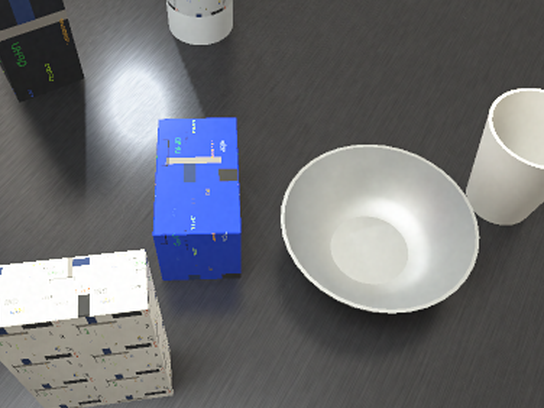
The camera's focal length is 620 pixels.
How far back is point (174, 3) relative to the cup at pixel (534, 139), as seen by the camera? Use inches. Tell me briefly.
About 3.7 inches further away.

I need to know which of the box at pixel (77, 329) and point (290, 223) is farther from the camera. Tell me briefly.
Point (290, 223) is deeper.

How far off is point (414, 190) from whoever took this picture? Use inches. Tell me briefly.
23.0 inches.

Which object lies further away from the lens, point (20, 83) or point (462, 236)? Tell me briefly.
It's point (20, 83).

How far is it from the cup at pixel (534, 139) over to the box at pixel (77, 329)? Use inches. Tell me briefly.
Estimated: 17.6 inches.

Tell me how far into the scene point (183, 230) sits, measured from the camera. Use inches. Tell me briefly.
I'd say 19.1 inches.

